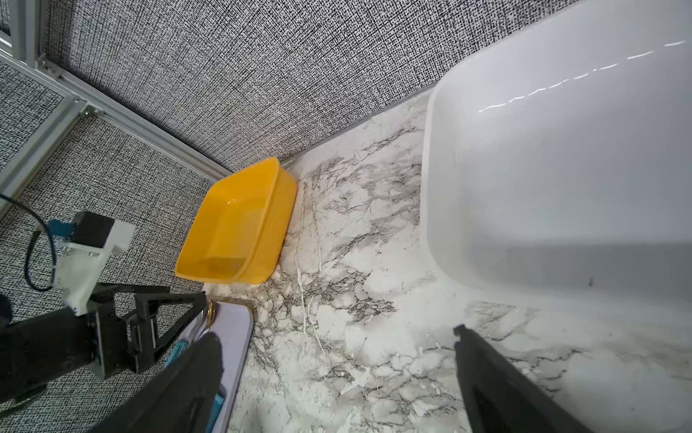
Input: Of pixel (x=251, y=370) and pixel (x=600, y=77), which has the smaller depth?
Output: pixel (x=600, y=77)
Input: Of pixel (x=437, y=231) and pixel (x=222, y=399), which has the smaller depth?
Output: pixel (x=437, y=231)
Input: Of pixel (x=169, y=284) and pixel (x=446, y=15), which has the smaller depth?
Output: pixel (x=446, y=15)
